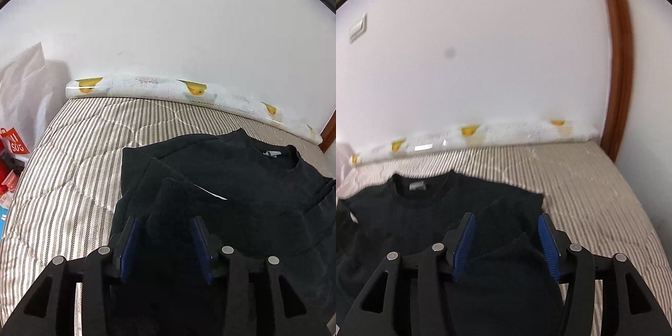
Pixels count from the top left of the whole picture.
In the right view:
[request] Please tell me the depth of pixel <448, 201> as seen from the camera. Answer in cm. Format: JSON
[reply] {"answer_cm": 28.4}
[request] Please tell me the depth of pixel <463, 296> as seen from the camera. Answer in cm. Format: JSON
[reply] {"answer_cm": 14.8}
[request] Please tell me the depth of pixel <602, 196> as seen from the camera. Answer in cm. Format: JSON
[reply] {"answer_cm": 25.0}
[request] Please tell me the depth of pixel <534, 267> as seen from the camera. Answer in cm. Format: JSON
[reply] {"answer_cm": 17.4}
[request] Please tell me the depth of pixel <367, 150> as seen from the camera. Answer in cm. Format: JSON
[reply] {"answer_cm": 42.4}
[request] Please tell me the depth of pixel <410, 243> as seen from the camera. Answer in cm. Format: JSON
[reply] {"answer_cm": 21.0}
